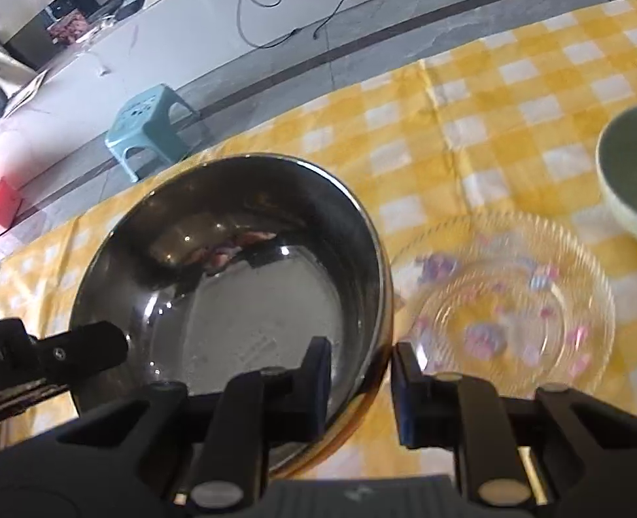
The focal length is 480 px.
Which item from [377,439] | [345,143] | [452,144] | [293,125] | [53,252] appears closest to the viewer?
[377,439]

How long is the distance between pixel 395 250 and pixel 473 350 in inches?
3.67

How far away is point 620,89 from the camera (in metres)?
0.31

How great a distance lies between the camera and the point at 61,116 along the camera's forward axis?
1.56 m

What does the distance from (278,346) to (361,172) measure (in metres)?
0.24

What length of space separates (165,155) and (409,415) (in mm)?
1270

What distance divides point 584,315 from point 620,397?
0.171 feet

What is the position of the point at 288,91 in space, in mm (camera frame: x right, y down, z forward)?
(-82, -435, 1232)

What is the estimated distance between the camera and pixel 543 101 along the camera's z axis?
0.34 meters

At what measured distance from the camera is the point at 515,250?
0.29 metres

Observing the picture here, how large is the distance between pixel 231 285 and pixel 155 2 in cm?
141.5

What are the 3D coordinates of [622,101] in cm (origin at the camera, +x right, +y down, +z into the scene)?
(22.9, -11.9, 30.6)

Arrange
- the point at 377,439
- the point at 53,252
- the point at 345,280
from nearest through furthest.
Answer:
the point at 345,280 < the point at 377,439 < the point at 53,252

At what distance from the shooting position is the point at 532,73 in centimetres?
36.0

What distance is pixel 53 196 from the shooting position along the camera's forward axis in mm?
1600

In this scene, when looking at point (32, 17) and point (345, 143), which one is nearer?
point (345, 143)

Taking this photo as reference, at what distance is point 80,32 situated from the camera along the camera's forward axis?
1529 millimetres

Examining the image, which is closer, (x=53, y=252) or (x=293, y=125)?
(x=293, y=125)

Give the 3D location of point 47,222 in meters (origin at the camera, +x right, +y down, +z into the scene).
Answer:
(-0.954, -0.118, 1.530)

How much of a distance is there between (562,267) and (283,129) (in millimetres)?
297

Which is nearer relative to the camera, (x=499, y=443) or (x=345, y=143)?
(x=499, y=443)

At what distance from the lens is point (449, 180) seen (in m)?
0.34

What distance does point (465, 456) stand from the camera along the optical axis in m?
0.07
